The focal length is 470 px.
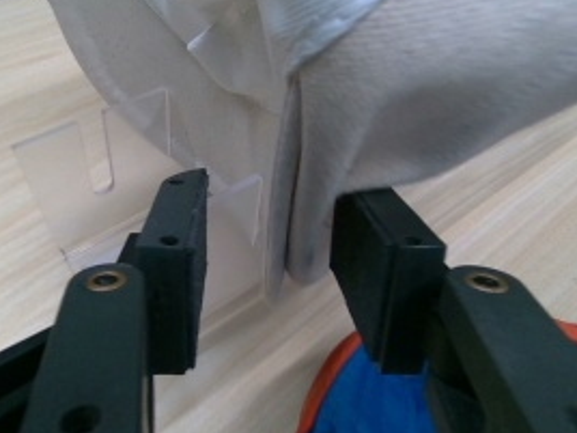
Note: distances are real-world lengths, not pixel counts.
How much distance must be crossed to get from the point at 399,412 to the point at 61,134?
161mm

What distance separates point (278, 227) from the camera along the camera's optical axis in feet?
0.352

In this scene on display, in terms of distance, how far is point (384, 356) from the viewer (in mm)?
88

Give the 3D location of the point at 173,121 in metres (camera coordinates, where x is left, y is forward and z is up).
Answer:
(0.048, 0.189, 0.039)

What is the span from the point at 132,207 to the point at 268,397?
4.23 inches

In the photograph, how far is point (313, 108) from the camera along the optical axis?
3.37 inches

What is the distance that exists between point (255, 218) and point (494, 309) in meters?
0.107

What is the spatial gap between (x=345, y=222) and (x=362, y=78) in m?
0.033

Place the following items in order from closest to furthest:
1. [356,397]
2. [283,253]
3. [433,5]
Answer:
[433,5]
[283,253]
[356,397]

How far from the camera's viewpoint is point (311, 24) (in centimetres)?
7.9

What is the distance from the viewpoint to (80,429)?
0.164 feet

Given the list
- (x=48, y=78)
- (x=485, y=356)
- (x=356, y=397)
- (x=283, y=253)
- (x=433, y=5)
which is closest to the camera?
(x=485, y=356)

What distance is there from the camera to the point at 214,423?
0.557 feet

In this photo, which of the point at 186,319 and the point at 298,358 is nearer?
the point at 186,319

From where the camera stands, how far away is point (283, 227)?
4.24 inches

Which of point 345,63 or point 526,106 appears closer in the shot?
point 345,63

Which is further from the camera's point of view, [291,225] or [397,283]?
[291,225]

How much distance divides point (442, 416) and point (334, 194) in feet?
0.150

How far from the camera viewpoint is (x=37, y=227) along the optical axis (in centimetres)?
21.8

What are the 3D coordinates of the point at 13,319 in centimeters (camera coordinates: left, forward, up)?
(11.6, 18.6, -4.4)

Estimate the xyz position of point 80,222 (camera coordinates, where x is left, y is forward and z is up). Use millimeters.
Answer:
(93, 201, -3)

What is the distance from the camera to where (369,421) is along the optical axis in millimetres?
171

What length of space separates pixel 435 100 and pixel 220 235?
0.092 metres
